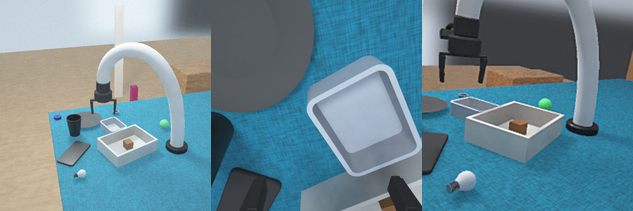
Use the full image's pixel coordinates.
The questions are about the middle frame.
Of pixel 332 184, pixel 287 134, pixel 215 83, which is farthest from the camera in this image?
pixel 332 184

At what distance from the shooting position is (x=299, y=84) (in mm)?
201

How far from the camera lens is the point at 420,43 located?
0.610 feet

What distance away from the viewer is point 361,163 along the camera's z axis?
222mm

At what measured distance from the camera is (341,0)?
16.7cm

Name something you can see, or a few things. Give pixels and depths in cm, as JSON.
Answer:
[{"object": "plate", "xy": [239, 50], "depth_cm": 18.0}, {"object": "tray", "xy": [363, 116], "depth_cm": 21.8}, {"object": "phone", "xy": [240, 188], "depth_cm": 26.2}]

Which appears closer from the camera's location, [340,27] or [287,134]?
[340,27]

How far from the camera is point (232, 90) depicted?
192mm

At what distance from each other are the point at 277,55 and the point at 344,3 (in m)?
0.079

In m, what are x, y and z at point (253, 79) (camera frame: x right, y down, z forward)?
(-0.067, -0.028, 0.191)

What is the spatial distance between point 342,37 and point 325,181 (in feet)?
0.654

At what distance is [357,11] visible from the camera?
0.171m

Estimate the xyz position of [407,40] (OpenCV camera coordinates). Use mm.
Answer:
(91, -65, 184)

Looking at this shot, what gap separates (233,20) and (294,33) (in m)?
0.058

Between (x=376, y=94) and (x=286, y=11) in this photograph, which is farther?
(x=376, y=94)

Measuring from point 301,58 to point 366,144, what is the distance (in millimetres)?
139

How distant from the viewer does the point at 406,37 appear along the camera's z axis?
0.183 m

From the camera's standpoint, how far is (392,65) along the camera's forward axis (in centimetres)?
19.5
